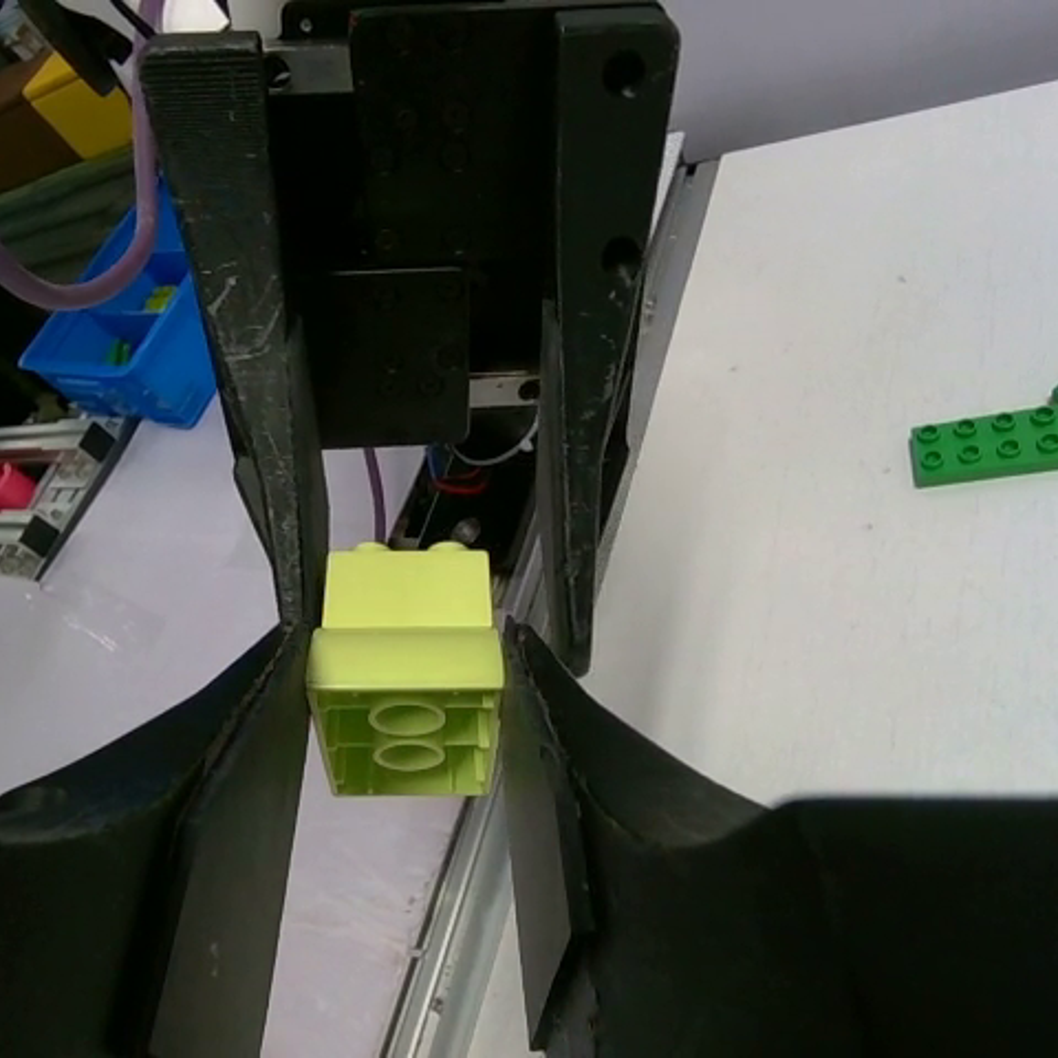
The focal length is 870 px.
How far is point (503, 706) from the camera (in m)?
0.138
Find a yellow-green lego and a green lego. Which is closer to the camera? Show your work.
Yellow-green lego: pixel (408, 655), depth ≈ 14.2 cm
Green lego: pixel (1010, 441), depth ≈ 40.5 cm
Comparison: 14.2 < 40.5
Answer: yellow-green lego
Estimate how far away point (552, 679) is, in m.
0.112
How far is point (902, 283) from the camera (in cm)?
50.0
